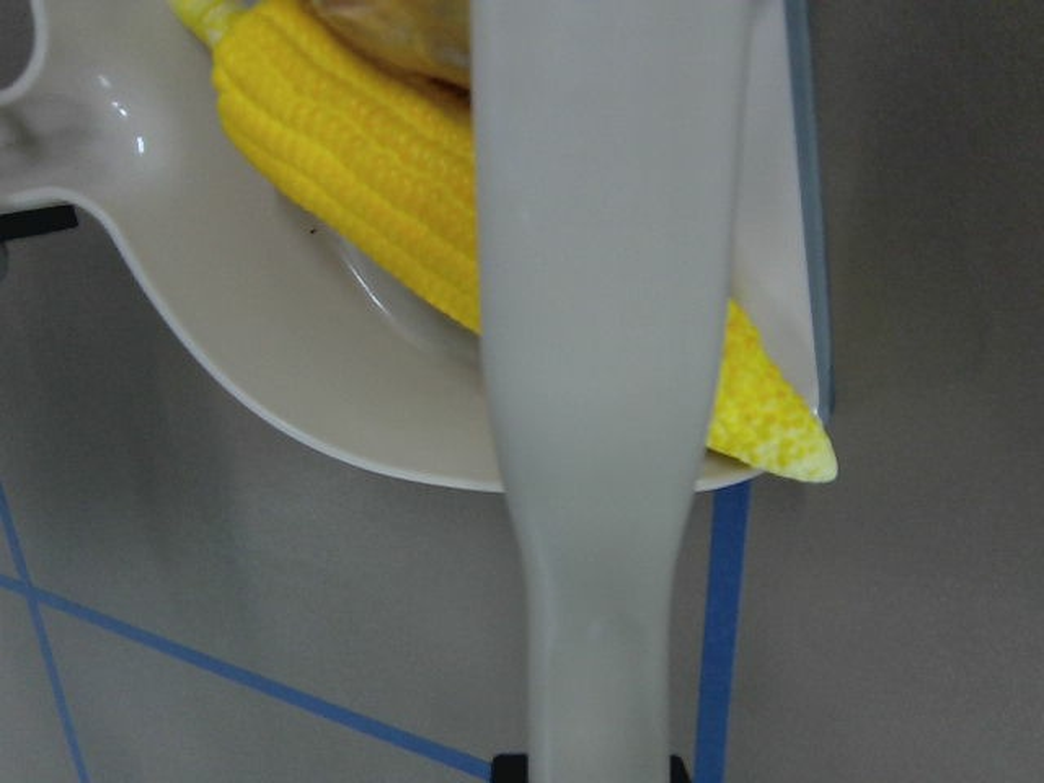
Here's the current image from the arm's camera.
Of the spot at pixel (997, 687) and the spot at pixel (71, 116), the spot at pixel (71, 116) is higher.
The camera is 20cm above the table.
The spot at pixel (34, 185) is 8cm above the table.
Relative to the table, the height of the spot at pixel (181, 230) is 5cm.
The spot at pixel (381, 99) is 4cm above the table.
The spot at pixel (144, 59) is 5cm above the table.
